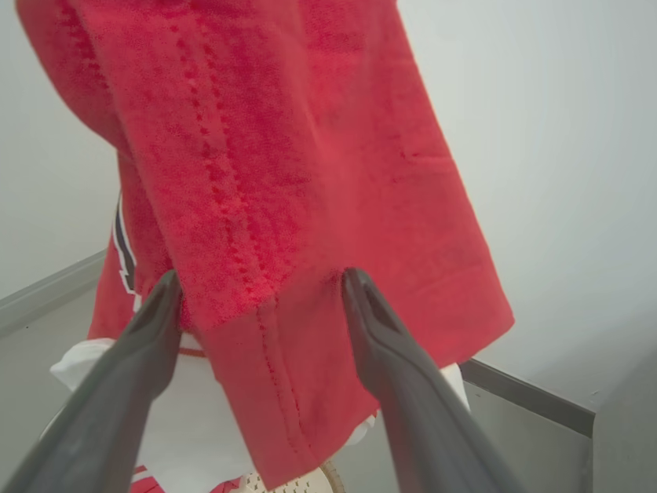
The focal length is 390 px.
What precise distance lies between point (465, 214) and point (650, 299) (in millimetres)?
523

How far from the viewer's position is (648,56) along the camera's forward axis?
0.443 metres

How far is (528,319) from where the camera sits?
615 millimetres

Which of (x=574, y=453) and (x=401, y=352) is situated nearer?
(x=401, y=352)

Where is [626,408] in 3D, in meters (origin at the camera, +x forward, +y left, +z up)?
(0.522, -0.386, -0.211)

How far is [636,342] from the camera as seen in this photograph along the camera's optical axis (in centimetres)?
55.3

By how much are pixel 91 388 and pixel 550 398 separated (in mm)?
734

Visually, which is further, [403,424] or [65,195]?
[65,195]

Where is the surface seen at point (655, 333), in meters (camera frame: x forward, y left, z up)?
(0.537, -0.427, -0.114)

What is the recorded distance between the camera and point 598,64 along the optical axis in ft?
1.528

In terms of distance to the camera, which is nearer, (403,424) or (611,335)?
(403,424)

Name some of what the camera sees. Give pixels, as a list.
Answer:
- red garment (264, 155)

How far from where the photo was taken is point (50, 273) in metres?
0.660

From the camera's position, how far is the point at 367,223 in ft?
0.464

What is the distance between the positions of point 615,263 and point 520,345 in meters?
0.182

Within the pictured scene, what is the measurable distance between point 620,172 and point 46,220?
85.2 centimetres

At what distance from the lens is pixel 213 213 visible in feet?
0.309

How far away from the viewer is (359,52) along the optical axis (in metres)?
0.125
